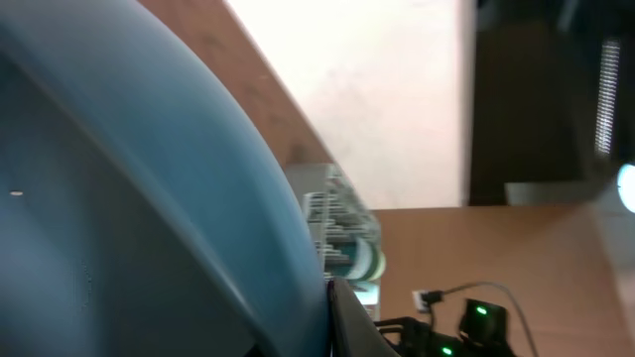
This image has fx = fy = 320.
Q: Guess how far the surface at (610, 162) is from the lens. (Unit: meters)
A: approximately 0.859 meters
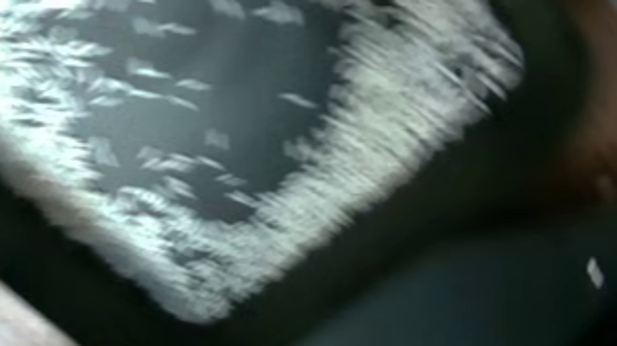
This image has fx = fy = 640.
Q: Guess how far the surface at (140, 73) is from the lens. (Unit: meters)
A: approximately 0.214 meters
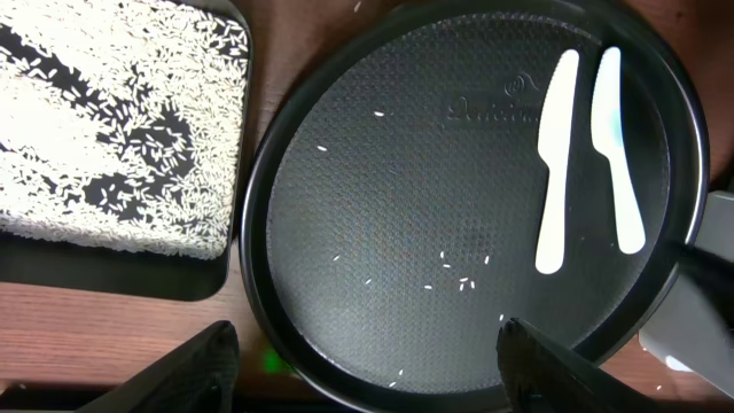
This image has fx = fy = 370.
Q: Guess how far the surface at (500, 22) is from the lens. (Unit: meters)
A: approximately 0.239 meters
